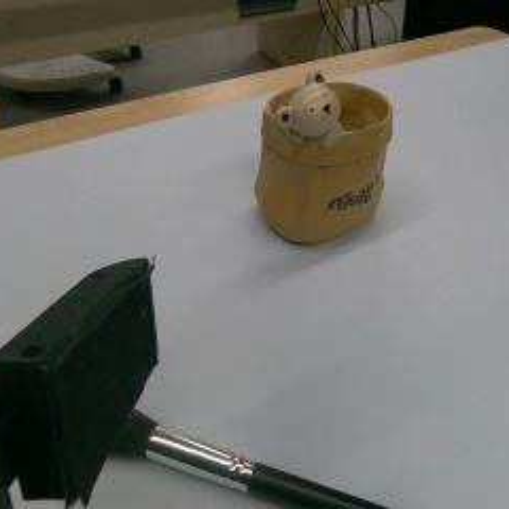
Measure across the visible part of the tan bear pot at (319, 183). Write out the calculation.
Real span: about 7.4 cm
Edges: (262, 156), (383, 169)
Span in the image = sqrt((383 - 262)^2 + (169 - 156)^2) = 122 px
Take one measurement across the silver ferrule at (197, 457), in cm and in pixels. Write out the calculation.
Real span: about 4.6 cm
Edges: (148, 440), (248, 476)
Span in the image = sqrt((248 - 148)^2 + (476 - 440)^2) = 106 px
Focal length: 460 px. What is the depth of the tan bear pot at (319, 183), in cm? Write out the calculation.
Distance = focal length * real span / span in the image = 460 * 7.4 / 122 = 27.9 cm
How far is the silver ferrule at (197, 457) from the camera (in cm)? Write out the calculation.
Distance = focal length * real span / span in the image = 460 * 4.6 / 106 = 20.0 cm
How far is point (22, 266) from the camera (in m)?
0.28
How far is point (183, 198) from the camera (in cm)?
33.4
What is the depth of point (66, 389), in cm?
6.5
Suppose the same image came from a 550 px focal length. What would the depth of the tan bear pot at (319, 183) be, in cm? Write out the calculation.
Distance = focal length * real span / span in the image = 550 * 7.4 / 122 = 33.4 cm
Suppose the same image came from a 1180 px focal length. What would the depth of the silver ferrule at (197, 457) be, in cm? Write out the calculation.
Distance = focal length * real span / span in the image = 1180 * 4.6 / 106 = 51.2 cm
